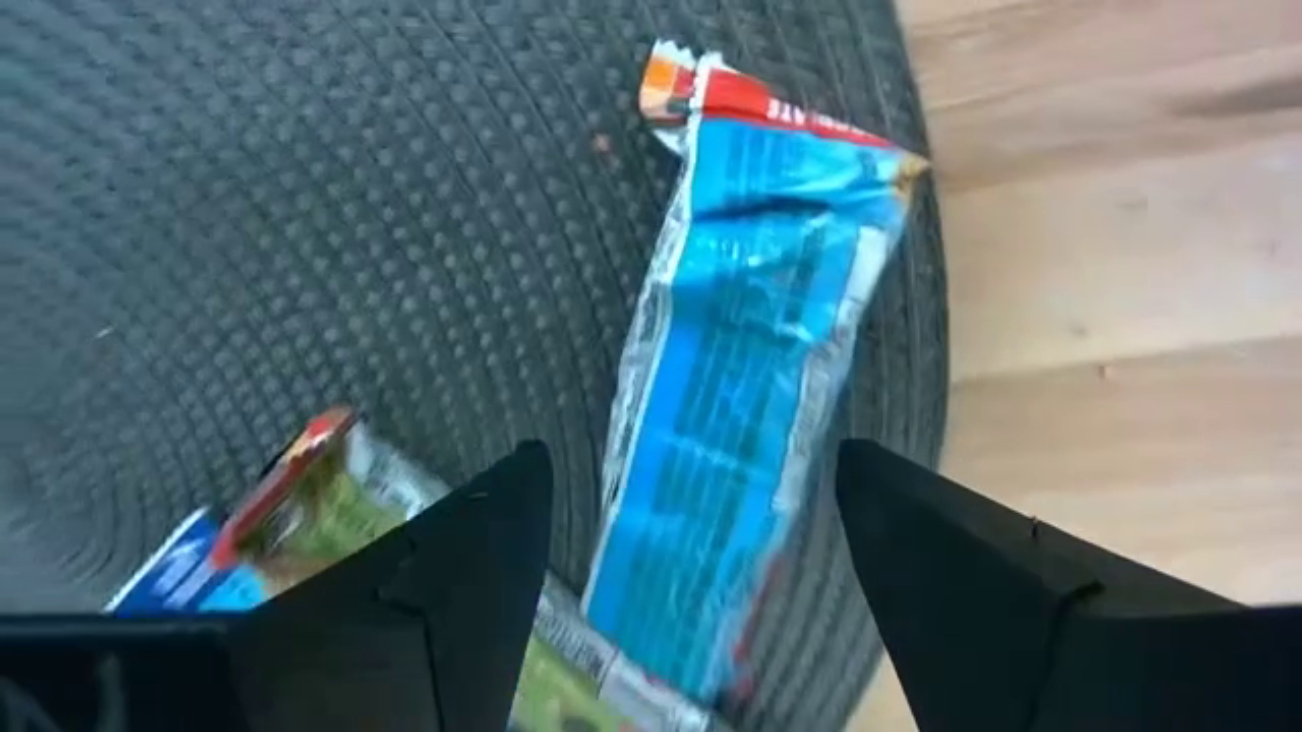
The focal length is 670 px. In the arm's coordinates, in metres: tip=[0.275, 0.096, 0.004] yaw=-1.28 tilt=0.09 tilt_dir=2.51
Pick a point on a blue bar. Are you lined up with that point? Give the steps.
Blue bar: at (763, 425)
Where the gripper would land: (711, 478)
Error right in the picture ≈ 0.007 m
Error up in the picture ≈ 0.013 m
Picture right, in the arm's axes = (cos(yaw), sin(yaw)) = (cos(-1.28), sin(-1.28)) = (0.287, -0.958)
Picture up, in the arm's axes = (-sin(yaw), cos(yaw)) = (0.958, 0.287)
Move = error right × picture right + error up × picture up = 0.007 × (0.287, -0.958) + 0.013 × (0.958, 0.287) = (0.014, -0.003) m
Goal = tip + move = (0.275, 0.096) + (0.014, -0.003) = (0.289, 0.093) m
Length of the move = √(0.014² + (-0.003)²) = 0.014 m
Lined up (within 0.02 m)? 0.014 < 0.02, so yes
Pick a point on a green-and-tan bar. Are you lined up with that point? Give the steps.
Green-and-tan bar: at (334, 531)
Where the gripper would land: (711, 478)
Error right in the picture ≈ -0.065 m
Error up in the picture ≈ -0.013 m
Picture right, in the arm's axes = (cos(yaw), sin(yaw)) = (cos(-1.28), sin(-1.28)) = (0.287, -0.958)
Picture up, in the arm's axes = (-sin(yaw), cos(yaw)) = (0.958, 0.287)
Move = error right × picture right + error up × picture up = -0.065 × (0.287, -0.958) + (-0.013) × (0.958, 0.287) = (-0.031, 0.059) m
Goal = tip + move = (0.275, 0.096) + (-0.031, 0.059) = (0.244, 0.155) m
Length of the move = √((-0.031)² + 0.059²) = 0.067 m
Lined up (within 0.02 m)? 0.067 ≥ 0.02, so no
